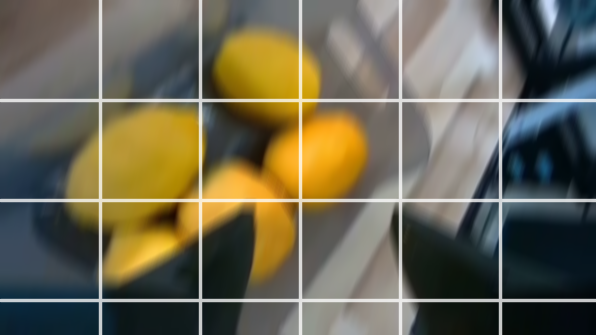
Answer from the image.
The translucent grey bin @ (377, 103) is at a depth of 28 cm.
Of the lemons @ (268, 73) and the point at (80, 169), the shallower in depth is the point at (80, 169).
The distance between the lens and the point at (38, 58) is 15 cm.
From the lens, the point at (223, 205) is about 15 cm away.
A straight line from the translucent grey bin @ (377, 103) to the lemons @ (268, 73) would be 14 cm long.
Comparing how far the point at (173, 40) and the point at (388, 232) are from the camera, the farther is the point at (388, 232).
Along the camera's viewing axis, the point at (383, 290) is 28 cm out.
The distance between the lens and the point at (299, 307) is 23 cm.
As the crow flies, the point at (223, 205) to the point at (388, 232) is 19 cm.
